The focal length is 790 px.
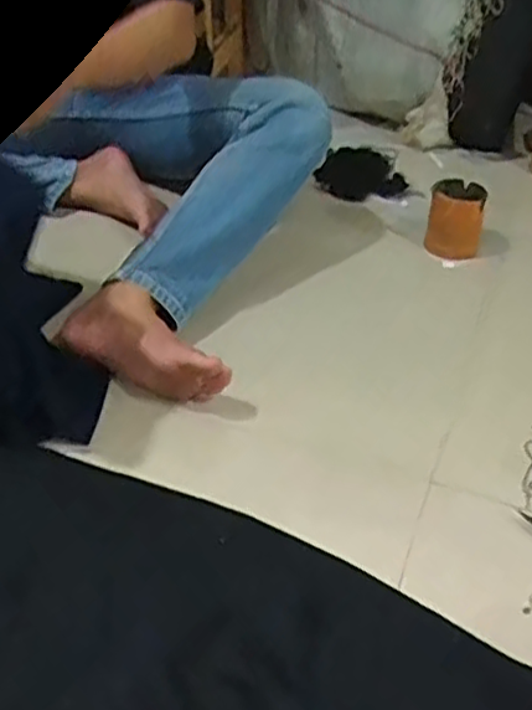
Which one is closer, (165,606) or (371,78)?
(165,606)

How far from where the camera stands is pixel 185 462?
2.714 ft

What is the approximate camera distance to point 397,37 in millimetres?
1319

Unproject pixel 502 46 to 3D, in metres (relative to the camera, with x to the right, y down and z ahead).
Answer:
(0.429, -0.557, 1.412)

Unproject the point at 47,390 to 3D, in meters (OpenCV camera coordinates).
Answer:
(-0.236, 0.039, 0.870)

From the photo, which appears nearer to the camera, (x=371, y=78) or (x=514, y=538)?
(x=514, y=538)

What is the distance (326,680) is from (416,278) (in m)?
0.68

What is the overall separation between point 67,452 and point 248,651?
0.963 feet

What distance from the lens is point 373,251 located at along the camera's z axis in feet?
3.84

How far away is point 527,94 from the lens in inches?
56.44

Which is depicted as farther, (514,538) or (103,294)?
(103,294)

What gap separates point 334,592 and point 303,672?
3.40 inches

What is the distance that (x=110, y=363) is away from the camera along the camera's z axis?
90.0cm

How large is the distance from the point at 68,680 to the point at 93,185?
0.73 meters

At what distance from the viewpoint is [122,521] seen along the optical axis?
745 mm

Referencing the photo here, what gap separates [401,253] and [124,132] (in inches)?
17.69

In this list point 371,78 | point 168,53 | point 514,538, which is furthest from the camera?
point 371,78

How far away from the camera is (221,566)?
707 millimetres

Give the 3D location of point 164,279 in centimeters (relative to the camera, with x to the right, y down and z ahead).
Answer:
(-11.8, -8.7, 92.8)

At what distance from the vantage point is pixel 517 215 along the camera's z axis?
125.4cm

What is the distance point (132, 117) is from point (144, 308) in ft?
1.38

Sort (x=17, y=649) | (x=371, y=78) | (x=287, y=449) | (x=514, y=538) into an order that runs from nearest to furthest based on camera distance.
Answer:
(x=17, y=649), (x=514, y=538), (x=287, y=449), (x=371, y=78)

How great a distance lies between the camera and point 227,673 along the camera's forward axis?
62.9 cm
